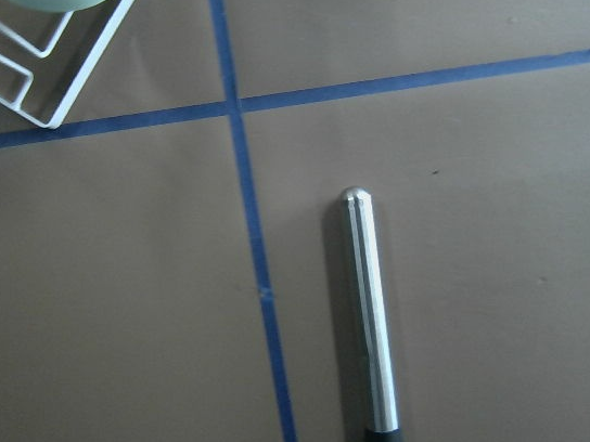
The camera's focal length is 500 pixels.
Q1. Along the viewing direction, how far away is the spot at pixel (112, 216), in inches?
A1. Around 13.6 inches.

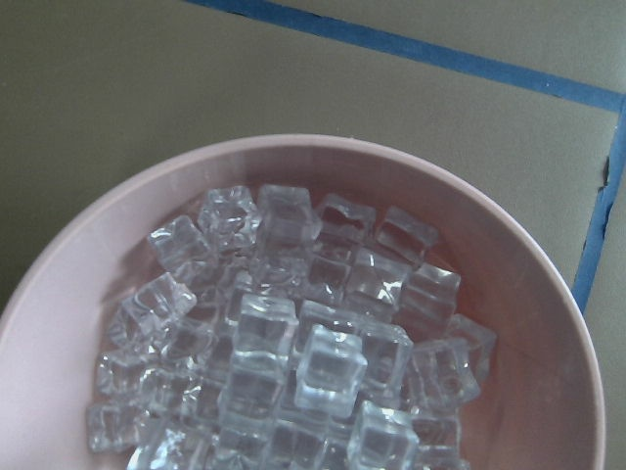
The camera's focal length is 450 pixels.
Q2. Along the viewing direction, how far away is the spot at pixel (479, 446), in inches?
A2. Around 7.9 inches.

